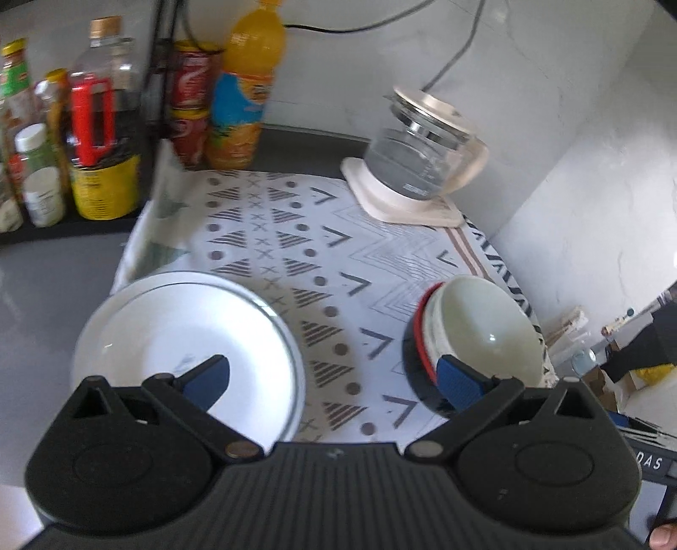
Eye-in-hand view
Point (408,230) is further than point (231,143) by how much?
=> 0.101 m
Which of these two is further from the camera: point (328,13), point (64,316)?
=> point (328,13)
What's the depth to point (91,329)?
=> 0.212 m
